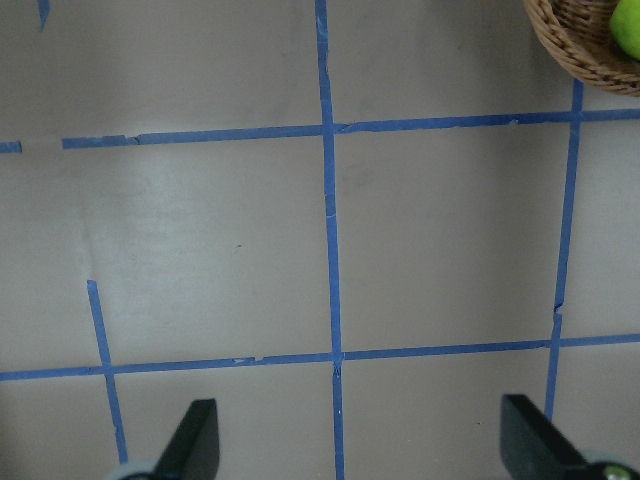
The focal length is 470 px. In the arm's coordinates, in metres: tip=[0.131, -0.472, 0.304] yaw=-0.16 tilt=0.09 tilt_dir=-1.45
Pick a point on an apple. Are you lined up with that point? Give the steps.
Apple: at (625, 19)
Where the gripper would land: (327, 238)
Offset right in the image ≈ 0.236 m
Offset up in the image ≈ 0.183 m
Image right, in the arm's axes = (cos(yaw), sin(yaw)) = (cos(-0.16), sin(-0.16)) = (0.987, -0.159)
Image up, in the arm's axes = (-sin(yaw), cos(yaw)) = (0.159, 0.987)
Move = offset right × image right + offset up × image up = 0.236 × (0.987, -0.159) + 0.183 × (0.159, 0.987) = (0.262, 0.143) m
New position = tip + move = (0.131, -0.472) + (0.262, 0.143) = (0.393, -0.329) m
Length of the move = √(0.262² + 0.143²) = 0.298 m
Lined up (within 0.02 m)? 0.298 ≥ 0.02, so no
